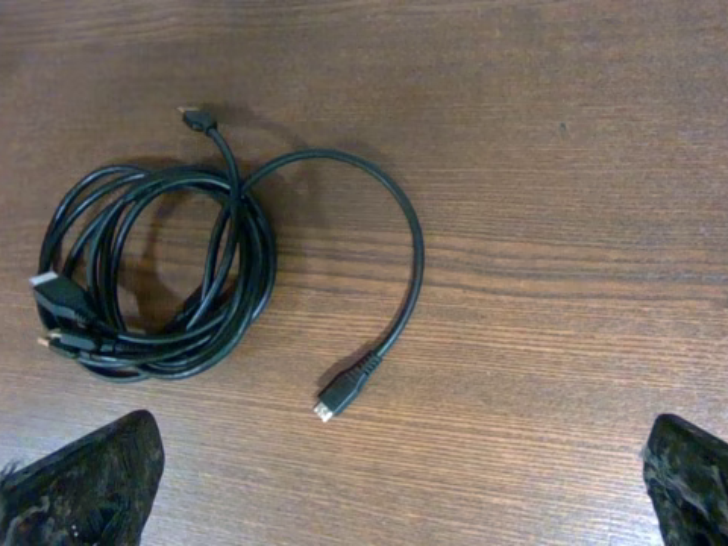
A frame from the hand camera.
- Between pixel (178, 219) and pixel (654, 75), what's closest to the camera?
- pixel (654, 75)
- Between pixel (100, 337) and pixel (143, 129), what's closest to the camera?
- pixel (100, 337)
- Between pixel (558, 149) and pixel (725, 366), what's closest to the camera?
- pixel (725, 366)
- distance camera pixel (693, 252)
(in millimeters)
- about 234 millimeters
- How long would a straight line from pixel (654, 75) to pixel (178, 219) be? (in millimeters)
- about 294 millimeters
